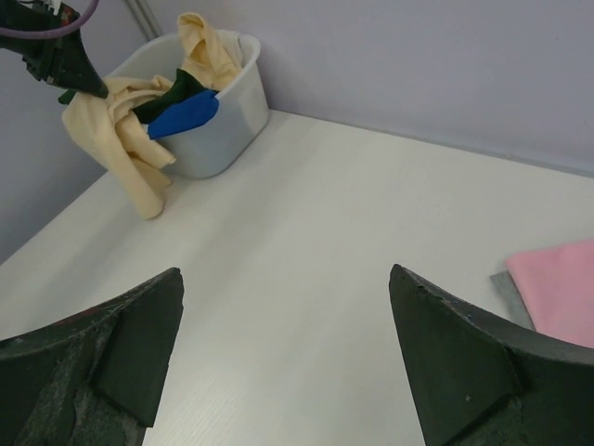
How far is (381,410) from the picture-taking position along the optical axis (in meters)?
0.374

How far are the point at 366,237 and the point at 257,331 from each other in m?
0.195

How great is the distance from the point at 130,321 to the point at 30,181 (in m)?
0.819

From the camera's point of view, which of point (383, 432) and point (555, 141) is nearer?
point (383, 432)

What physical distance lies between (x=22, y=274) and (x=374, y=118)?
69.7 centimetres

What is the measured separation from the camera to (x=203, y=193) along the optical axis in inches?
25.98

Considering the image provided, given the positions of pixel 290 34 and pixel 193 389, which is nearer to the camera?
pixel 193 389

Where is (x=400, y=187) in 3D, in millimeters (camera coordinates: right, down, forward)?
(157, -59, 552)

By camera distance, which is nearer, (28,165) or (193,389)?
(193,389)

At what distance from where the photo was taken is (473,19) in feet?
1.445

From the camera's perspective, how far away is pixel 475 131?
1.822ft

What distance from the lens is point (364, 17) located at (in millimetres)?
519

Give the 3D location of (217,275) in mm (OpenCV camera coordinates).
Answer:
(-117, 73, 537)

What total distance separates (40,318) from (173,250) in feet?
0.776

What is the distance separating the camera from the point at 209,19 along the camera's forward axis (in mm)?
711

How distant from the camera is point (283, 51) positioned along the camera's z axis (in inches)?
25.97

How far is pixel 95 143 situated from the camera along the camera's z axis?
552 mm
